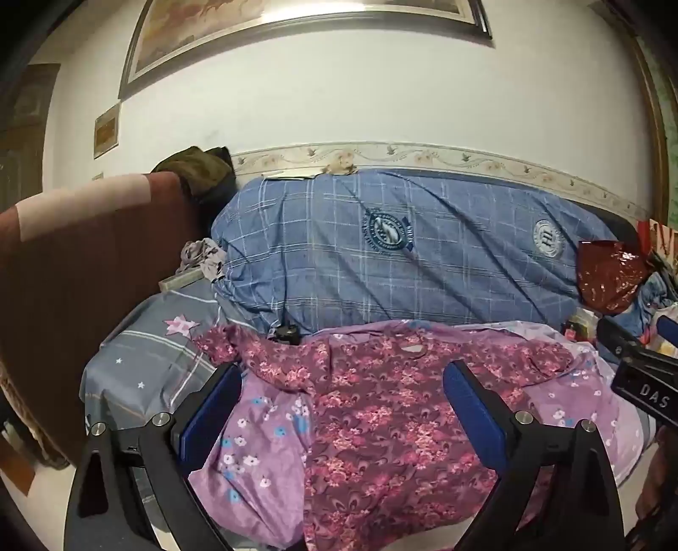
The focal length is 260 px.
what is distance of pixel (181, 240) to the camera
776mm.

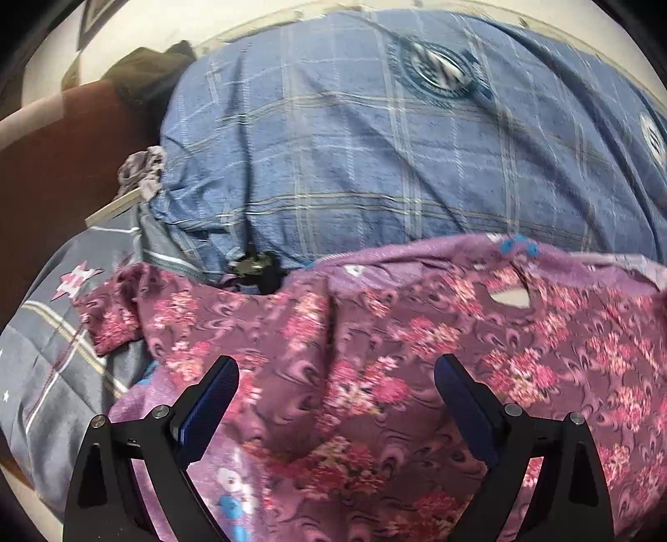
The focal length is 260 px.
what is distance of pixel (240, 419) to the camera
166mm.

